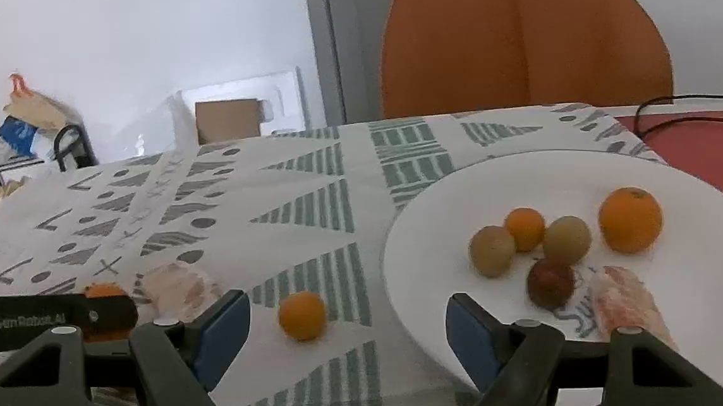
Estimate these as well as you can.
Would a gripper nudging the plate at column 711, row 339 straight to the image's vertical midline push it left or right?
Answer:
left
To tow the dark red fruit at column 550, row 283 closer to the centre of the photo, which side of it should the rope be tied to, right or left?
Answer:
left
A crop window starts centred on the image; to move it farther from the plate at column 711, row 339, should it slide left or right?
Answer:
left
